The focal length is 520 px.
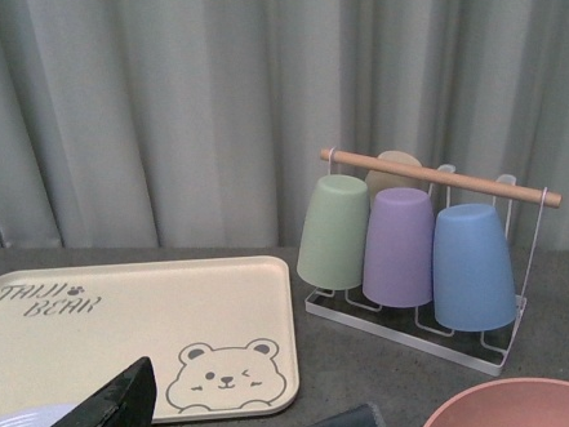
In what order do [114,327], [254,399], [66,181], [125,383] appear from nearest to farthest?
[125,383] → [254,399] → [114,327] → [66,181]

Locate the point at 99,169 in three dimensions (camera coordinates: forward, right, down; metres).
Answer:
(0.702, -0.244, -0.057)

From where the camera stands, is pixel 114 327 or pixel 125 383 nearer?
pixel 125 383

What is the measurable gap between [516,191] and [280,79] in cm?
33.9

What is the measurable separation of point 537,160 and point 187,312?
0.52m

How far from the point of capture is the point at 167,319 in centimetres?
60.5

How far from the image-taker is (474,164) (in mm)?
696

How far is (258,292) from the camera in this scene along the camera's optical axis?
2.113ft

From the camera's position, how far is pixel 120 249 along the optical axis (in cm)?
76.0

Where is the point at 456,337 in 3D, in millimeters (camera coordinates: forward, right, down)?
(528, 182, 132)

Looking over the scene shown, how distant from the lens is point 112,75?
25.52 inches

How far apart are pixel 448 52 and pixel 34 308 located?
1.985 ft

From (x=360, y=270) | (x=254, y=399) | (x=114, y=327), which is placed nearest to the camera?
(x=254, y=399)

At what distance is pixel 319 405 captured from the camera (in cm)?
47.0

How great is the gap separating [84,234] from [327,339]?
41.2 cm

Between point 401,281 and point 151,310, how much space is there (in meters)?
0.31

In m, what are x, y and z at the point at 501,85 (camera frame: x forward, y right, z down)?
(0.637, 0.270, -0.159)

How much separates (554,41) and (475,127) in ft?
0.45

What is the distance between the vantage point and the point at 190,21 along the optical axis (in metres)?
0.61

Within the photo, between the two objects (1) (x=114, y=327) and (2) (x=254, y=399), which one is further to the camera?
(1) (x=114, y=327)

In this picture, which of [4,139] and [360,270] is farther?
[4,139]

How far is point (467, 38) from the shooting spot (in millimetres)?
653

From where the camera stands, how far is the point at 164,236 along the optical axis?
0.77m
